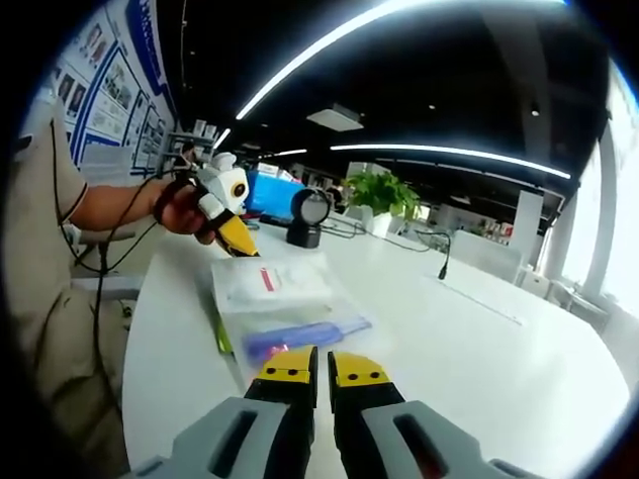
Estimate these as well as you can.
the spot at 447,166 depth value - 403.6 centimetres
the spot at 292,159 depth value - 564.0 centimetres
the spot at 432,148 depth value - 349.3 centimetres
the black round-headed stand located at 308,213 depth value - 48.8 centimetres
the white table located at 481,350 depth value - 18.8 centimetres
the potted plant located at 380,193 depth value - 91.8 centimetres
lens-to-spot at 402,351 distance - 18.5 centimetres
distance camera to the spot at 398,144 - 393.6 centimetres
